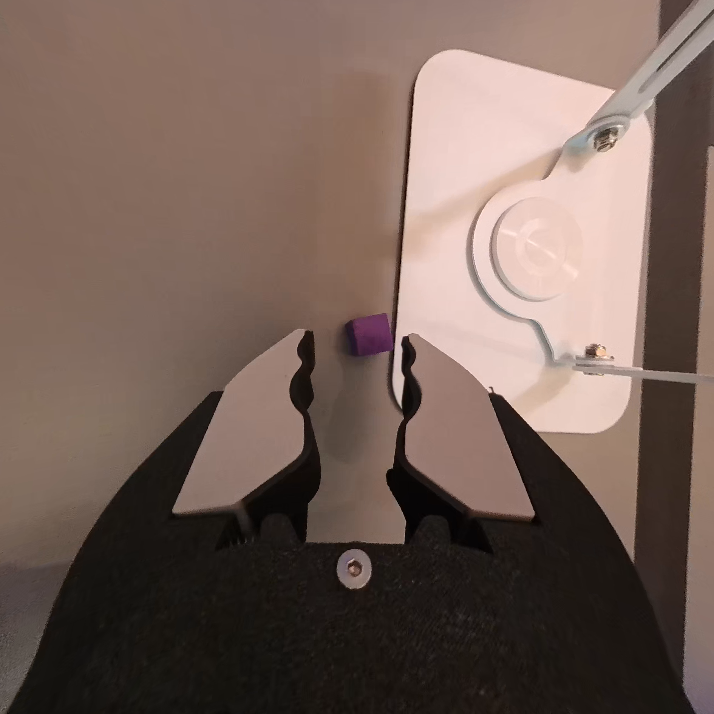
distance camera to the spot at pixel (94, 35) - 6.0 inches.
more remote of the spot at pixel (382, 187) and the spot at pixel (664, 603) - The spot at pixel (664, 603).
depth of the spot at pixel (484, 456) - 2.9 inches.
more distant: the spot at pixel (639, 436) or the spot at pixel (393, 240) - The spot at pixel (639, 436).
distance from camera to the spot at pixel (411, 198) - 7.1 inches.
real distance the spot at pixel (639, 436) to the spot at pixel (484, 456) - 8.7 inches.
